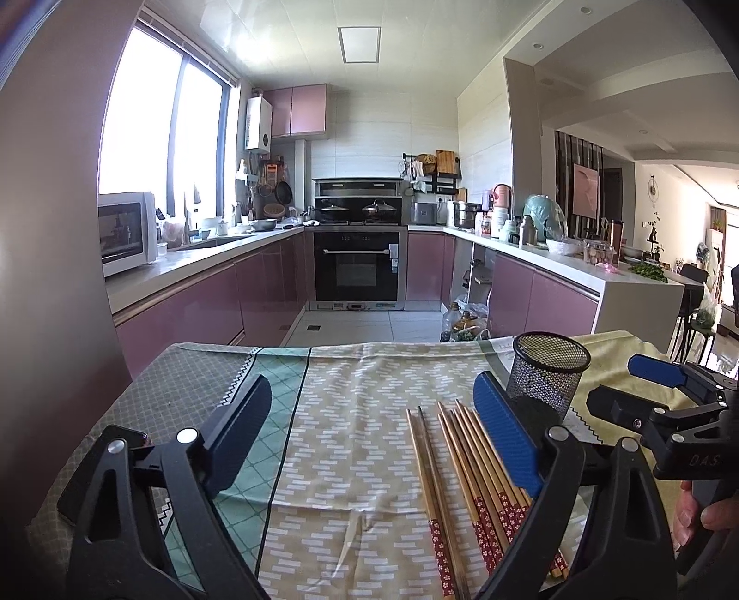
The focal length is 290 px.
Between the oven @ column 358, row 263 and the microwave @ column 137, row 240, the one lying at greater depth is the oven.
